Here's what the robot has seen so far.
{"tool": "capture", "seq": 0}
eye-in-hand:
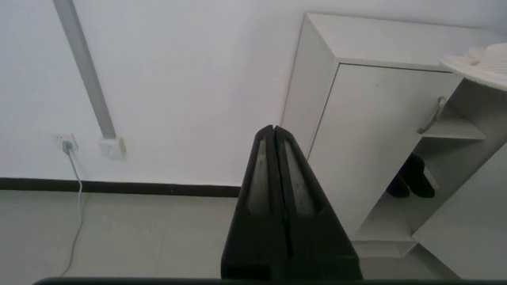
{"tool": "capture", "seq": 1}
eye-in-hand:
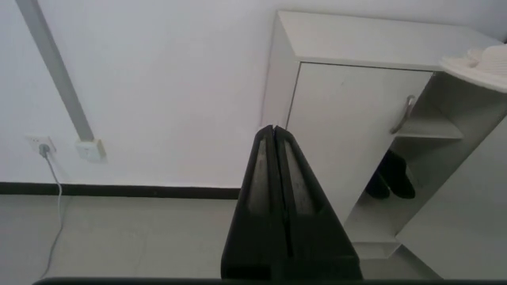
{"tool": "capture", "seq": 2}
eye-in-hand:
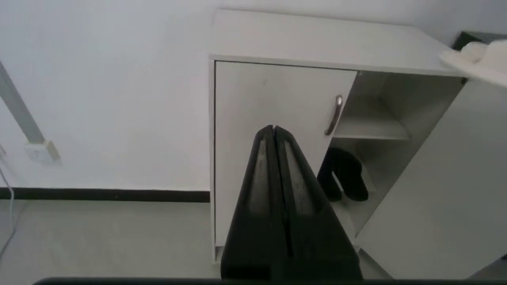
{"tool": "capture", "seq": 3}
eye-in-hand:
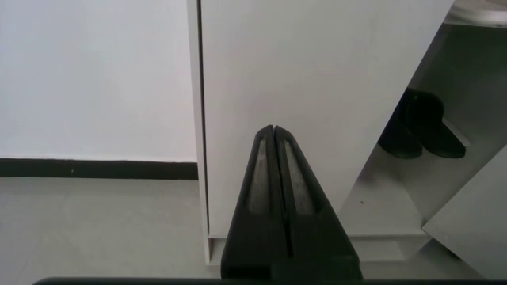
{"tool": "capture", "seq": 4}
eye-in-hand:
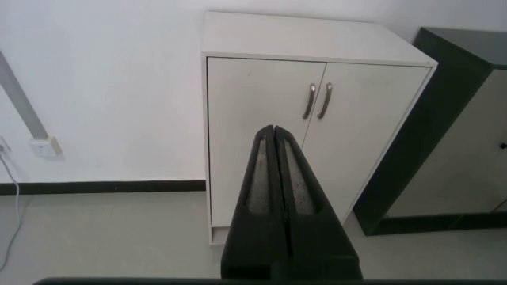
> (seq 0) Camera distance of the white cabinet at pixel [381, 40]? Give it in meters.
0.450m from the camera.
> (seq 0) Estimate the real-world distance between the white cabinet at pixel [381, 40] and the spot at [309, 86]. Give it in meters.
About 0.144m, straight-line.
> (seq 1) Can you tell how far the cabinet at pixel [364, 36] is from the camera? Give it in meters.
0.463m, roughly.
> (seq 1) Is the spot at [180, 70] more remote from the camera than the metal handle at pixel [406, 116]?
Yep.
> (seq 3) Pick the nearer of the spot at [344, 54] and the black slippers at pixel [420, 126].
The spot at [344, 54] is in front.
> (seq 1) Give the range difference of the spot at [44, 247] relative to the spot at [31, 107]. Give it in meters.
Just about 0.111m.
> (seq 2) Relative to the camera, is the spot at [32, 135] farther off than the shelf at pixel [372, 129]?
Yep.
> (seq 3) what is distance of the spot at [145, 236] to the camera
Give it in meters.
Depth: 0.566m.
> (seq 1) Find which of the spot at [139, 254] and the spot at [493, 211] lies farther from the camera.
The spot at [139, 254] is the more distant one.
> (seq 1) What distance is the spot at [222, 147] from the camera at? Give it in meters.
Somewhere near 0.813m.
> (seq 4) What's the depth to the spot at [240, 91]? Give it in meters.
Roughly 0.474m from the viewpoint.
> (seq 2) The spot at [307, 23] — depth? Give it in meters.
Somewhere near 0.517m.
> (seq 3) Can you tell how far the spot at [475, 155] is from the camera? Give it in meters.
Depth: 0.413m.
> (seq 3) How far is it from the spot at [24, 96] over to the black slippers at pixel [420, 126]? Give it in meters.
It comes to 0.735m.
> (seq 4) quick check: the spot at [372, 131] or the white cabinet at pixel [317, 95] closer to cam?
The white cabinet at pixel [317, 95] is nearer.
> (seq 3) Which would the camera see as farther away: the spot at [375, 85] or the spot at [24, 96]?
the spot at [24, 96]
